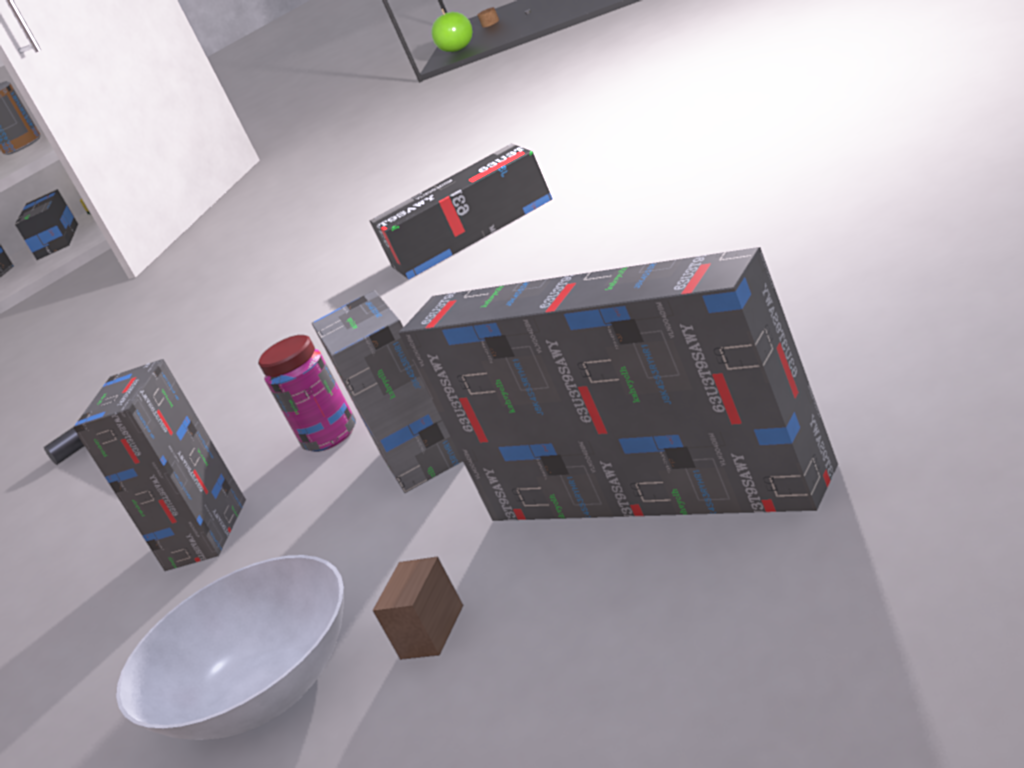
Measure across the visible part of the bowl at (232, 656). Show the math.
Actual span ≈ 18.2 cm
Opposite edges: (129, 718), (343, 590)
Span in the image = sqrt((343 - 129)^2 + (718 - 590)^2) = 249 px
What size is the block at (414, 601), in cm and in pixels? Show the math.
Actual span ≈ 7.3 cm
Opposite edges: (396, 566), (441, 651)
Span in the image = sqrt((441 - 396)^2 + (651 - 566)^2) = 96 px
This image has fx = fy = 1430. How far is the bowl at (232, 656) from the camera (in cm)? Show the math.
Distance = focal length * actual span / span in the image = 1430 * 18.2 / 249 = 104.5 cm
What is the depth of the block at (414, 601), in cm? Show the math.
Distance = focal length * actual span / span in the image = 1430 * 7.3 / 96 = 108.7 cm
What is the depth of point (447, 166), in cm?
207.7
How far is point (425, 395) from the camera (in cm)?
125.2
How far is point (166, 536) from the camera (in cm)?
131.2
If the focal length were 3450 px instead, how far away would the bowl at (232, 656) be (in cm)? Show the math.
Distance = focal length * actual span / span in the image = 3450 * 18.2 / 249 = 252.2 cm
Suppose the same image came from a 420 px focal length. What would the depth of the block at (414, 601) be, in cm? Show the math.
Distance = focal length * actual span / span in the image = 420 * 7.3 / 96 = 31.9 cm
